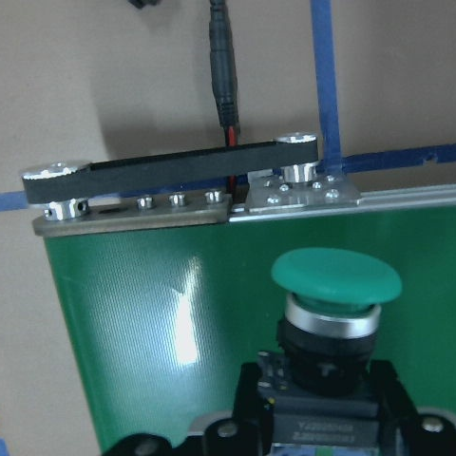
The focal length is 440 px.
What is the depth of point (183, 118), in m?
0.234
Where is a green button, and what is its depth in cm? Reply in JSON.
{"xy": [333, 280], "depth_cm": 12.6}
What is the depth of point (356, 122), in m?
0.237
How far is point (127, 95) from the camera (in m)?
0.230
